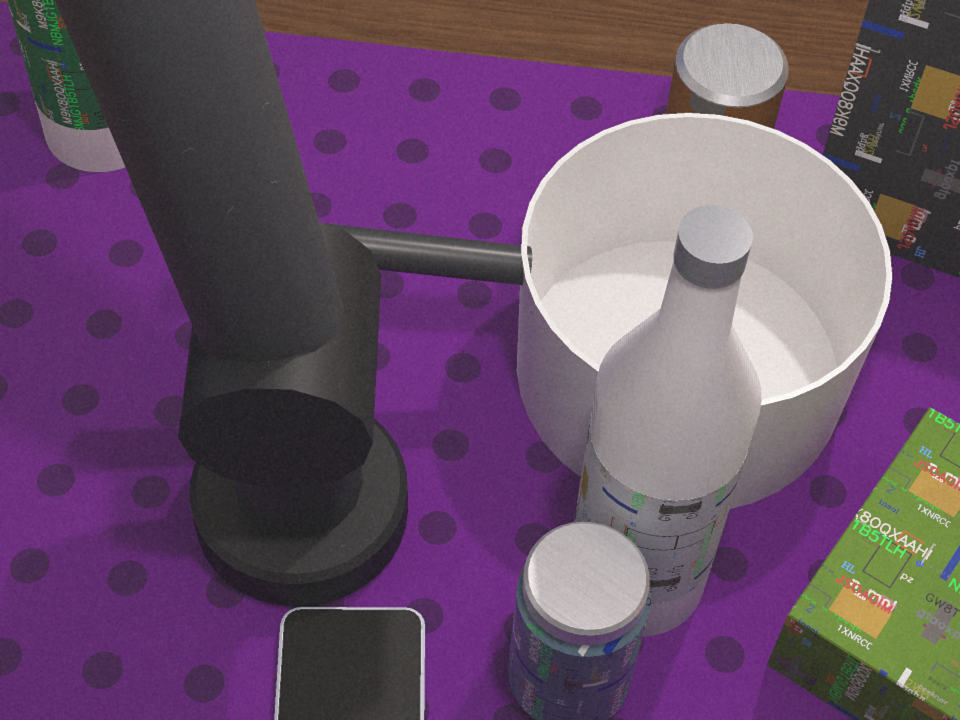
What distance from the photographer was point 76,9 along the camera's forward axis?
1.913 feet

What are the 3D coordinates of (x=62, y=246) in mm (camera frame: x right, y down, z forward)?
(-258, -70, 1041)

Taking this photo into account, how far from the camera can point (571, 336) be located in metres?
1.010

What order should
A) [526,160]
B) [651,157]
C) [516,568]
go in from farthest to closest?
[526,160] → [651,157] → [516,568]

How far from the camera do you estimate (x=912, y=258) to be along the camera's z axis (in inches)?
41.38

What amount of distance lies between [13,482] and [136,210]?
20.3cm

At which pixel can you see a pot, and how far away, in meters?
(626,262), 1.042 meters

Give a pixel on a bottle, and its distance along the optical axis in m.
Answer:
(676, 418), 0.740 m

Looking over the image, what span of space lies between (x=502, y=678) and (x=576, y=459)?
5.26 inches

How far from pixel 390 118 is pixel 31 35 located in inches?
9.47

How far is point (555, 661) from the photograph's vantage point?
2.639 feet

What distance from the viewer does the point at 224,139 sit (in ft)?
2.094

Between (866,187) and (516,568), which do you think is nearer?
(516,568)

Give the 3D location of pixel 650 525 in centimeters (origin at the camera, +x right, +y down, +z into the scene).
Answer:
(8.1, 7.9, 80.4)

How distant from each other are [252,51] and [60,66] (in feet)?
1.351

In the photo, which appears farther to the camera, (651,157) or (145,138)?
(651,157)

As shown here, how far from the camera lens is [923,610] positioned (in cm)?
85.1

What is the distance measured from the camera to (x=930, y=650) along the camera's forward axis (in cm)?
83.9

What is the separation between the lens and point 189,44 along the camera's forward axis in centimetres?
59.6
